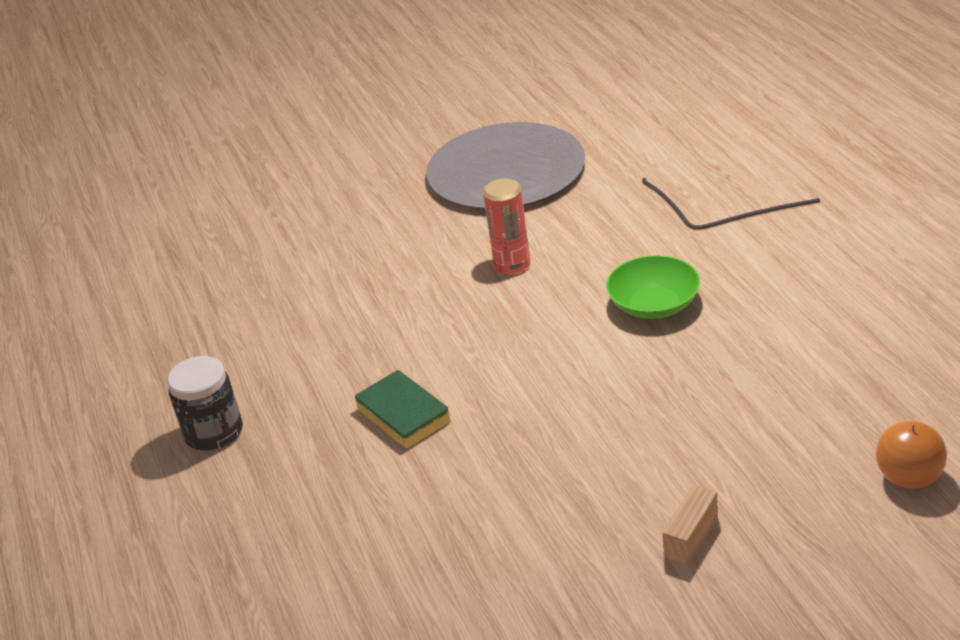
[request] From where this photo was taken, how far away is the sponge at column 402, row 408?
[reply] About 1.79 m.
[request] Which of these two is further from the camera: the jar at column 204, row 403, the plate at column 506, row 157?
[reply] The plate.
[request] Is pixel column 148, row 222 nearer than 4.9 m to the camera or not? Answer yes or no.
[reply] Yes.
[request] Tell me how far into the scene pixel column 655, row 285 sits, measured from the camera.
[reply] About 1.96 m.
[request] How far is pixel column 597, row 301 from me, looking through this camera?
[reply] About 1.95 m.
[request] From where the camera is, is pixel column 953, row 275 the more distant one compared to pixel column 511, row 132? Answer yes or no.
[reply] No.
[request] Which would the camera see as farther away: pixel column 929, row 518 or pixel column 515, row 202?
[reply] Pixel column 515, row 202.
